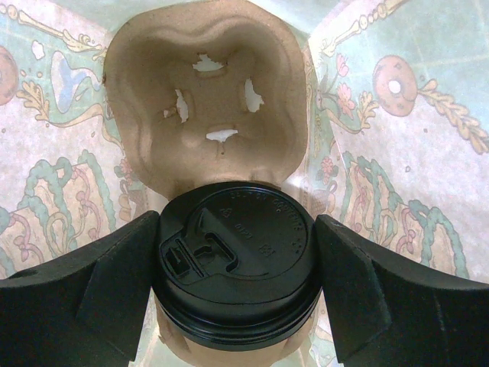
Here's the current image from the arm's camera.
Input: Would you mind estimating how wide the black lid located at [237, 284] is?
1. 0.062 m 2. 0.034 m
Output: 1.
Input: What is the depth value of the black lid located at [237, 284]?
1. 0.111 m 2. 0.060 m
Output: 1.
